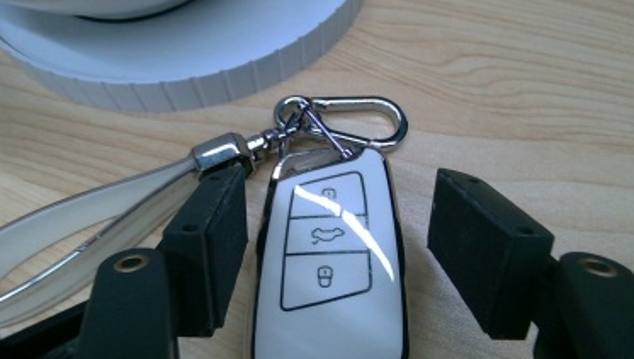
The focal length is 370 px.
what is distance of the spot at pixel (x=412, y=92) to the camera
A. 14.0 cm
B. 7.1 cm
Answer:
A.
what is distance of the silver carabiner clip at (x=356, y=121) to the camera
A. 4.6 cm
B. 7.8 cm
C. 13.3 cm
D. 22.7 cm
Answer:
C.
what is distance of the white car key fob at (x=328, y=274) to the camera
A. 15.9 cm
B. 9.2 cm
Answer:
B.
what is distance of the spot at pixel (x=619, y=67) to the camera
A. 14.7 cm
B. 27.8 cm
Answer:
A.
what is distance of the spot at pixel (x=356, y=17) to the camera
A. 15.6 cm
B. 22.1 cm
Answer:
A.
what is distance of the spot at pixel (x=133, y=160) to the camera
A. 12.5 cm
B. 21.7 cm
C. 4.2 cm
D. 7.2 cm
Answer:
A.
